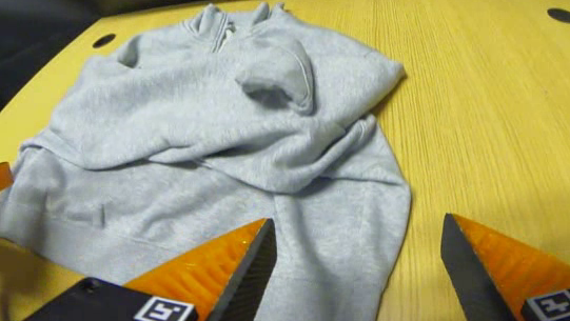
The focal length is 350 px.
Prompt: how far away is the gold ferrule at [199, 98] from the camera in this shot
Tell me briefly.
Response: I can't spot any gold ferrule.

